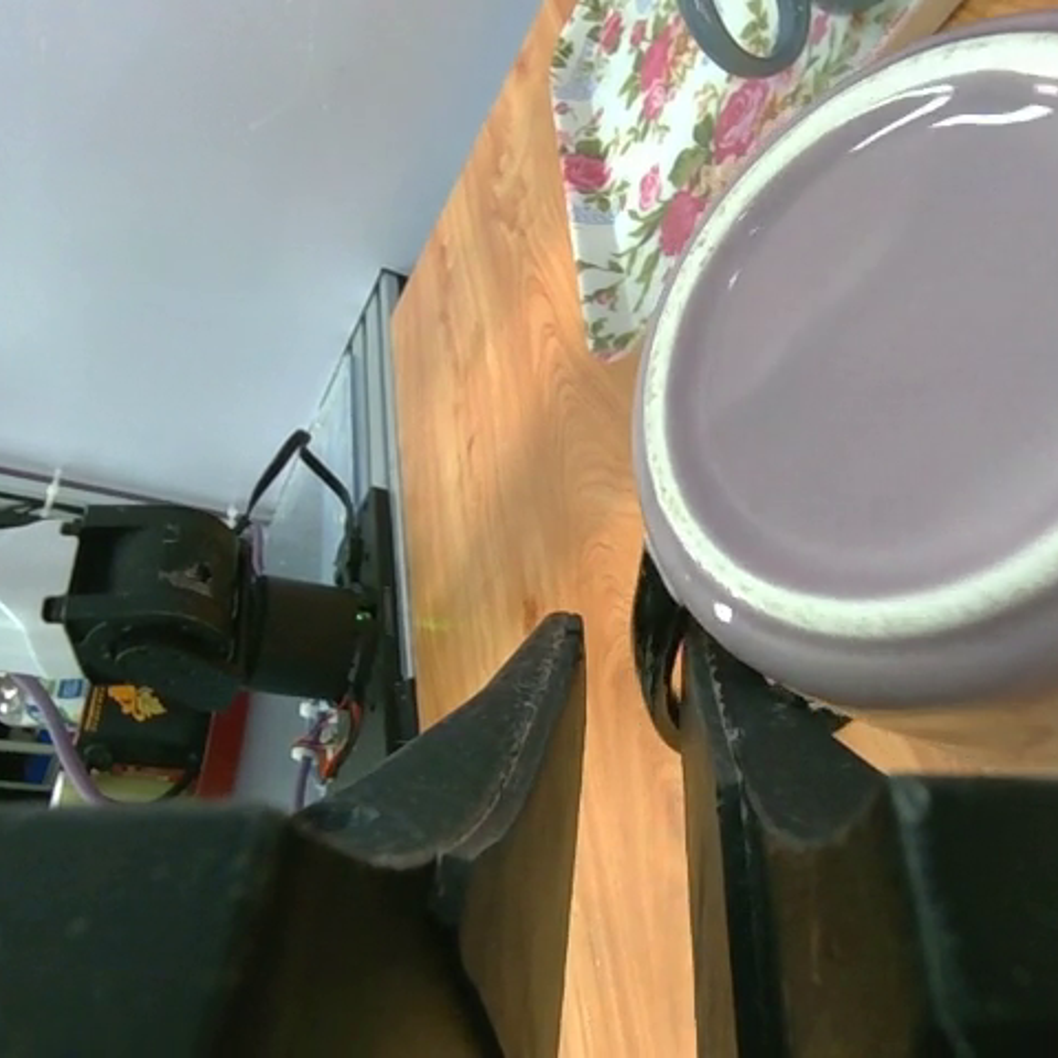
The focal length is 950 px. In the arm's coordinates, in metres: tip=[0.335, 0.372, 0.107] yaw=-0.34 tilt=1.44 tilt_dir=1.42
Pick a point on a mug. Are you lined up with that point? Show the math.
Mug: pixel (1048, 512)
Where the gripper would land if it went straight down: (964, 725)
Error right in the picture ≈ 0.072 m
Error up in the picture ≈ -0.006 m (measured in the arm's xy plane; from this camera angle, the point appears above the landing spot)
Picture right, in the arm's axes = (cos(yaw), sin(yaw)) = (cos(-0.34), sin(-0.34)) = (0.943, -0.333)
Picture up, in the arm's axes = (-sin(yaw), cos(yaw)) = (0.333, 0.943)
Move = error right · picture right + error up · picture up = 0.072 · (0.943, -0.333) + (-0.006) · (0.333, 0.943) = (0.066, -0.030) m
Goal = tip + move = (0.335, 0.372) + (0.066, -0.030) = (0.401, 0.342) m
Length of the move = √(0.066² + (-0.030)²) = 0.072 m
Lined up (within 0.02 m)? 0.072 ≥ 0.02, so no
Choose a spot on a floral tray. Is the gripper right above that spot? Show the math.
Floral tray: pixel (664, 122)
Where the gripper would land if it went straight down: (964, 725)
Error right in the picture ≈ -0.083 m
Error up in the picture ≈ 0.252 m
Picture right, in the arm's axes = (cos(yaw), sin(yaw)) = (cos(-0.34), sin(-0.34)) = (0.943, -0.333)
Picture up, in the arm's axes = (-sin(yaw), cos(yaw)) = (0.333, 0.943)
Move = error right · picture right + error up · picture up = -0.083 · (0.943, -0.333) + 0.252 · (0.333, 0.943) = (0.006, 0.265) m
Goal = tip + move = (0.335, 0.372) + (0.006, 0.265) = (0.341, 0.637) m
Length of the move = √(0.006² + 0.265²) = 0.265 m
Lined up (within 0.02 m)? 0.265 ≥ 0.02, so no
